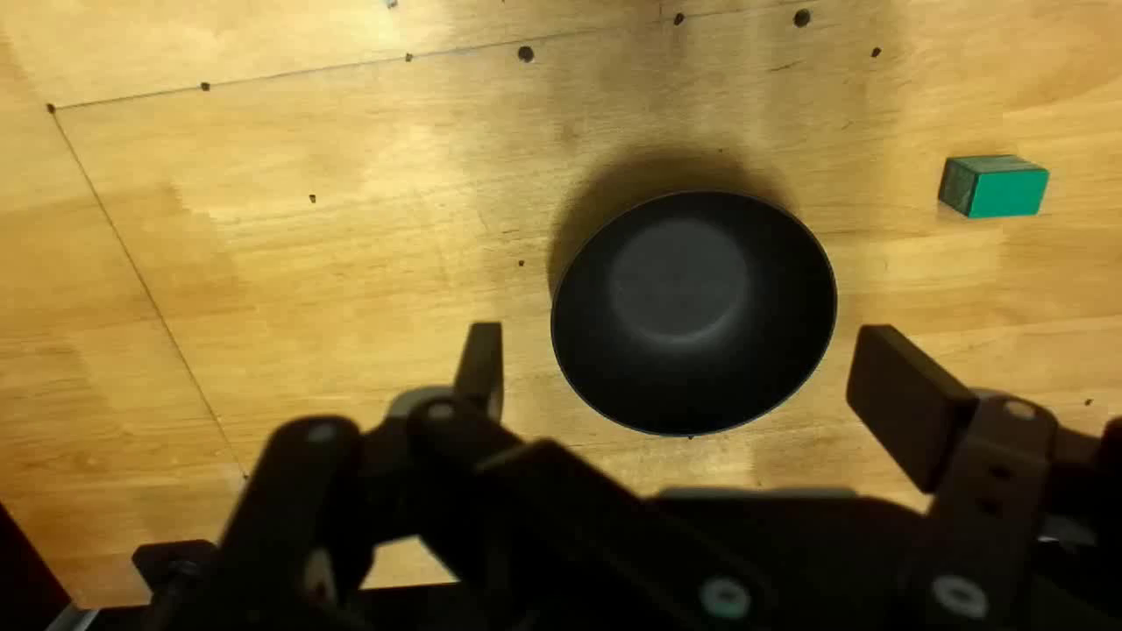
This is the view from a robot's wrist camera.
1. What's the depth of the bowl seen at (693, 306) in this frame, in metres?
0.445 m.
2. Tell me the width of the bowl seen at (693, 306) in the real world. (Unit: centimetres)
17.3 cm.
